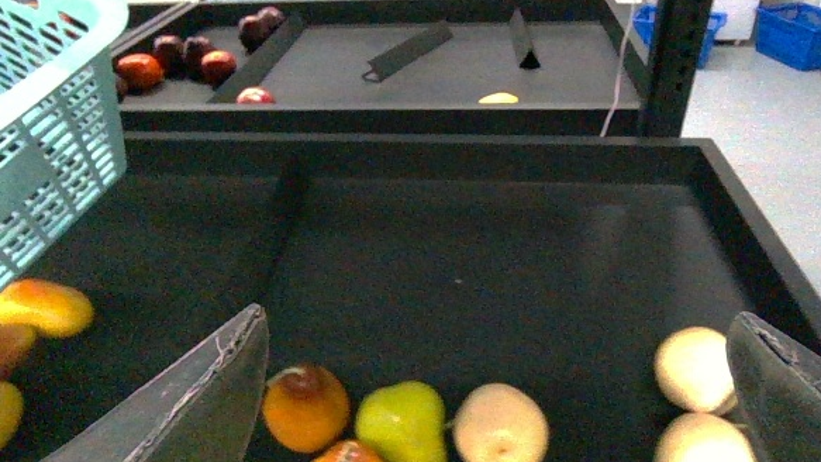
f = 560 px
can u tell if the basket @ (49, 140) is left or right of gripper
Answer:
For the basket, it's left.
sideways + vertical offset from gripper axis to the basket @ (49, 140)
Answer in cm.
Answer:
It's 28.0 cm left and 8.1 cm down in the gripper's frame.
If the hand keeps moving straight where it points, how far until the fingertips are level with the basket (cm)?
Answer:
Around 27.0 cm forward.
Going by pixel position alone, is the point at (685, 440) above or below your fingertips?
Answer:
The point at (685, 440) appears below the fingertips in the image.
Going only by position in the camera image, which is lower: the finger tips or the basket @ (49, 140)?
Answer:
In the camera image, the finger tips appear lower than the basket @ (49, 140).
